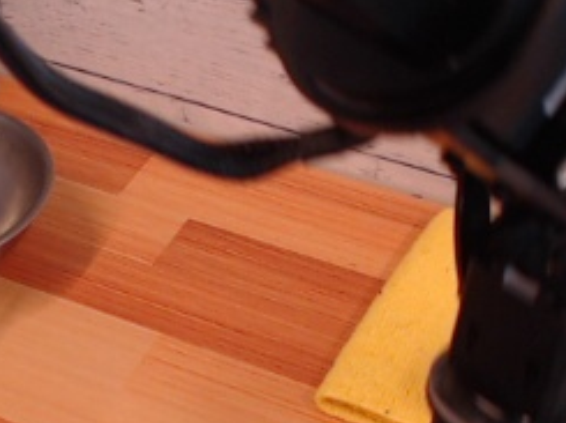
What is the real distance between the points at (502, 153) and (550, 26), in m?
0.038
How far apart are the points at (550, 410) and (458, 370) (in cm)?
2.4
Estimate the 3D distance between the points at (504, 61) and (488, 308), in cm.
10.3
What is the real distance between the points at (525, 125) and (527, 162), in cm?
1.0
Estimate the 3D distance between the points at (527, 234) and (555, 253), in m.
0.008
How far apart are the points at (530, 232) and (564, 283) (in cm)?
1.9
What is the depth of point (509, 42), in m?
0.196
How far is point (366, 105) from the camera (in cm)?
20.8
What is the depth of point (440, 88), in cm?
20.6
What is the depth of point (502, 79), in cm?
19.8
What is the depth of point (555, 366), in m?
0.284
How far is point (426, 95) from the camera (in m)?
0.202
